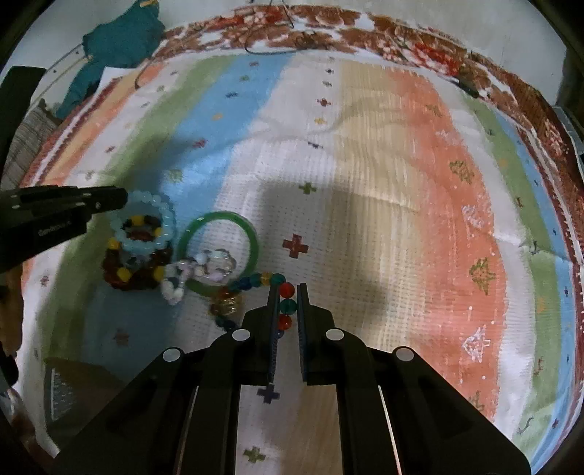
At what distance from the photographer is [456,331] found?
145 mm

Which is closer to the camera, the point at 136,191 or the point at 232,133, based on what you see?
the point at 136,191

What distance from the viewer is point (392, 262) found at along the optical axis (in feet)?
0.564

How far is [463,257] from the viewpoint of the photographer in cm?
17.1

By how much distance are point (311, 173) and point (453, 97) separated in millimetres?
411

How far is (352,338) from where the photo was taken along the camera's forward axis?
76mm

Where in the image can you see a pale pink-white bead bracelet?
[198, 272]

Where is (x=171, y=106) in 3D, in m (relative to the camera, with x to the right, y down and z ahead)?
(-0.202, -0.223, 0.290)

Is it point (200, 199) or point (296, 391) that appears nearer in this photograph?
point (296, 391)

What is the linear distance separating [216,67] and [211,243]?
403 mm

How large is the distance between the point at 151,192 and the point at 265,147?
0.137m

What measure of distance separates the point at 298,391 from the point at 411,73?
1.880 ft

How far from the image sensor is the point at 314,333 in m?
0.082

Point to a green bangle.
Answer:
(253, 242)

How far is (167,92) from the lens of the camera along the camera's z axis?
0.315 m

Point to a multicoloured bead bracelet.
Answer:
(254, 283)

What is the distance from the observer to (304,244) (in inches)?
7.07

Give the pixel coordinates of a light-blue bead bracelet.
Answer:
(146,222)

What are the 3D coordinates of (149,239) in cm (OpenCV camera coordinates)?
(-13.7, 0.1, 18.7)

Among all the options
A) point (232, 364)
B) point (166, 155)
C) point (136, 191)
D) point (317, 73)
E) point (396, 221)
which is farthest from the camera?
point (317, 73)

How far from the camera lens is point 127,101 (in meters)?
0.327
